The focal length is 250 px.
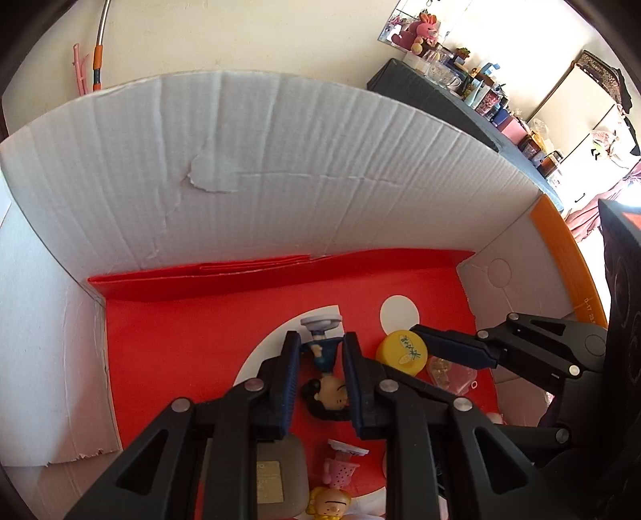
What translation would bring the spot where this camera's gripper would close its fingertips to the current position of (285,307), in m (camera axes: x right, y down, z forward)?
(-0.019, -0.019, 0.003)

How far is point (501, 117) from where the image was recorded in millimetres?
767

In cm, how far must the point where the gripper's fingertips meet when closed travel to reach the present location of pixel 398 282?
7.1

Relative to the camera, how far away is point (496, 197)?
0.11m

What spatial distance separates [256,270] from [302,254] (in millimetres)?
24

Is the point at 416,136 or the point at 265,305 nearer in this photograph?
the point at 416,136

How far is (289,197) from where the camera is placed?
88 millimetres

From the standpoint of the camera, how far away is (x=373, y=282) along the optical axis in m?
0.16

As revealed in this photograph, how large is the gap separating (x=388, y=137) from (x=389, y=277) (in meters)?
0.10

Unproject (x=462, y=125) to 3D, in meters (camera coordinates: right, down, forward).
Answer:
(0.416, -0.451, 0.532)

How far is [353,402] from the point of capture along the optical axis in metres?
0.08

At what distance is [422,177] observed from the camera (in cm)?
9.5

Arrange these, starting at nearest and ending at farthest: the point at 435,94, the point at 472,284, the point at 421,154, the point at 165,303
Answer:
the point at 421,154 < the point at 165,303 < the point at 472,284 < the point at 435,94

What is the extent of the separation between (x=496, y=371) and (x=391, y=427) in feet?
0.53

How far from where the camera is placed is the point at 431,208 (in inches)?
4.54

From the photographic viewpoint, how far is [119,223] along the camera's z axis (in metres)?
0.07

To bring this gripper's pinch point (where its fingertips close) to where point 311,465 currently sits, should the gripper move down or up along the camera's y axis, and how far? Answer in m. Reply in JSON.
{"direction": "down", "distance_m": 0.062}

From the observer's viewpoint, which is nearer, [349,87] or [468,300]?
[349,87]

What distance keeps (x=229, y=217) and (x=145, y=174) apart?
3.7cm

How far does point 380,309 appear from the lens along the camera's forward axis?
0.503 feet

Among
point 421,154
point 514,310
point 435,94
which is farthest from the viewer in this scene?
point 435,94

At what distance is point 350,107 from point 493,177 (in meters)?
0.09

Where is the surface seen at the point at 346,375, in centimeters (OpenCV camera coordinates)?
(1.1, 4.0, 9.5)

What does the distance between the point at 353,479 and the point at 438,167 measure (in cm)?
16.2

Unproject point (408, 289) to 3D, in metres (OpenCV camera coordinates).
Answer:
(0.061, 0.009, 0.165)

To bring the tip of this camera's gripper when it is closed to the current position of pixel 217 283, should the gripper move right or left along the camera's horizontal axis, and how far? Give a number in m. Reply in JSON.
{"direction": "left", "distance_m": 0.050}
